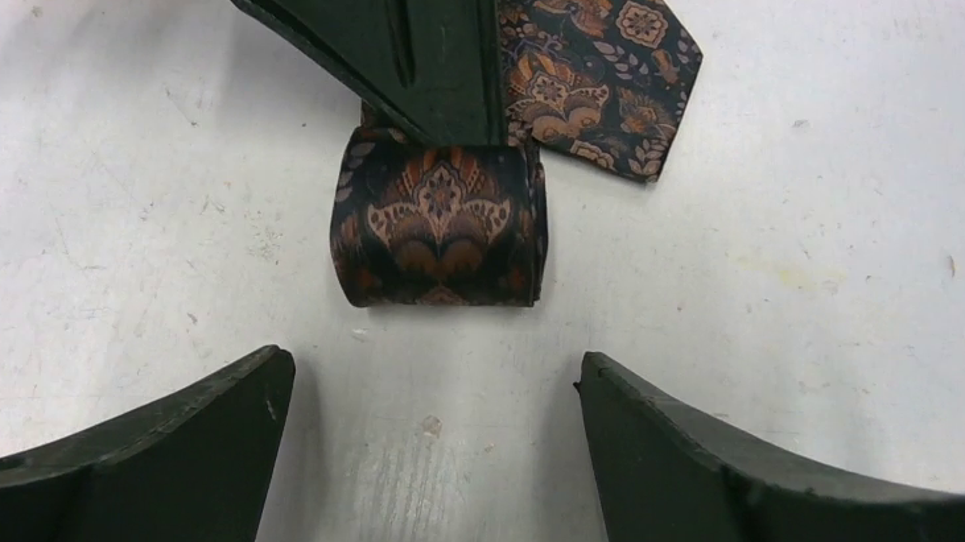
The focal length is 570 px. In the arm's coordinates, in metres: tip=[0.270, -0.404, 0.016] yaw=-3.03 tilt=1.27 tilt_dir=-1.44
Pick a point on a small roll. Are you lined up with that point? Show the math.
Small roll: at (437, 215)
Where the gripper would land if lowered straight down: (435, 369)
Error right in the image ≈ 0.004 m
Error up in the image ≈ 0.029 m
Image right, in the arm's axes = (cos(yaw), sin(yaw)) = (cos(-3.03), sin(-3.03)) = (-0.994, -0.111)
Image up, in the arm's axes = (-sin(yaw), cos(yaw)) = (0.111, -0.994)
Move = error right * image right + error up * image up = 0.004 * (-0.994, -0.111) + 0.029 * (0.111, -0.994) = (-0.001, -0.029) m
New position = tip + move = (0.270, -0.404) + (-0.001, -0.029) = (0.269, -0.433) m
Distance to move = sqrt((-0.001)^2 + (-0.029)^2) = 0.029 m
Lined up (within 0.02 m)? 0.029 >= 0.02, so no
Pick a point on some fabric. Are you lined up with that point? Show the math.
Fabric: at (601, 53)
Where the gripper would land if lowered straight down: (435, 369)
Error right in the image ≈ 0.053 m
Error up in the image ≈ 0.101 m
Image right, in the arm's axes = (cos(yaw), sin(yaw)) = (cos(-3.03), sin(-3.03)) = (-0.994, -0.111)
Image up, in the arm's axes = (-sin(yaw), cos(yaw)) = (0.111, -0.994)
Move = error right * image right + error up * image up = 0.053 * (-0.994, -0.111) + 0.101 * (0.111, -0.994) = (-0.041, -0.106) m
New position = tip + move = (0.270, -0.404) + (-0.041, -0.106) = (0.229, -0.510) m
Distance to move = sqrt((-0.041)^2 + (-0.106)^2) = 0.114 m
Lined up (within 0.02 m)? 0.114 >= 0.02, so no
